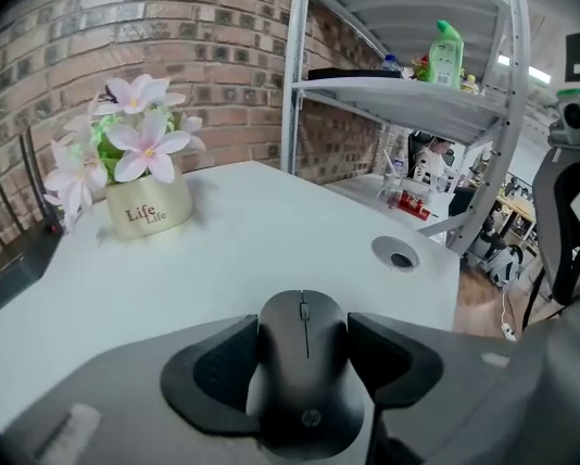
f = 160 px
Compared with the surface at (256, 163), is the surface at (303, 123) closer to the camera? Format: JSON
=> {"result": false}
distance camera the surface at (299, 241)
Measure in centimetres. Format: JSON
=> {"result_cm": 19.7}
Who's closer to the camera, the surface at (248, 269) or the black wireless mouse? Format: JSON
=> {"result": "black wireless mouse"}
